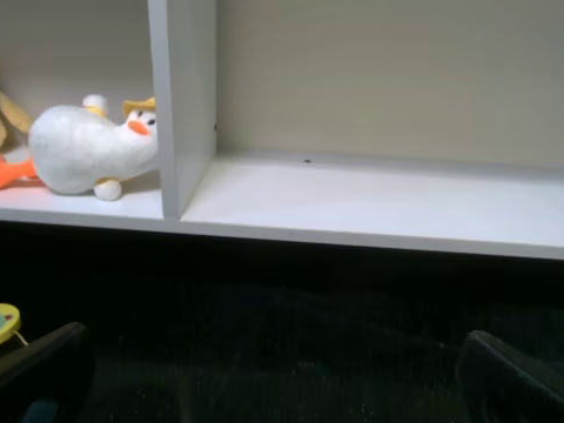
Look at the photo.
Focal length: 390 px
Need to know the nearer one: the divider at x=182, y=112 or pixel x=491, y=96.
divider at x=182, y=112
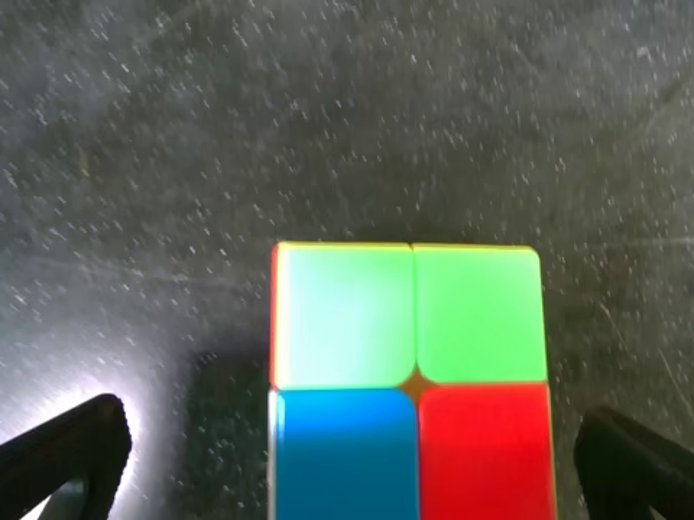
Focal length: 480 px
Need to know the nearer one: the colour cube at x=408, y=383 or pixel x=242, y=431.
colour cube at x=408, y=383
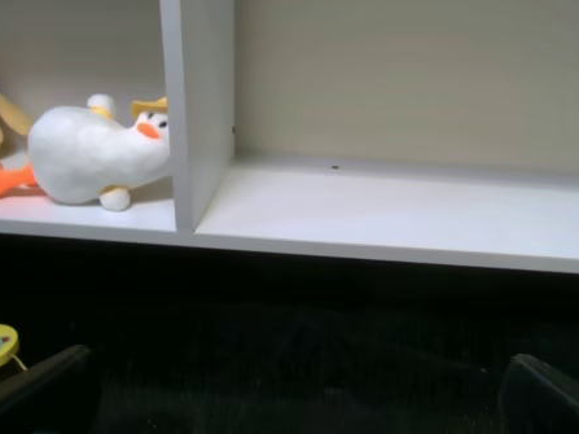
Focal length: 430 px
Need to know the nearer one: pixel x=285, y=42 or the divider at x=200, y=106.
divider at x=200, y=106
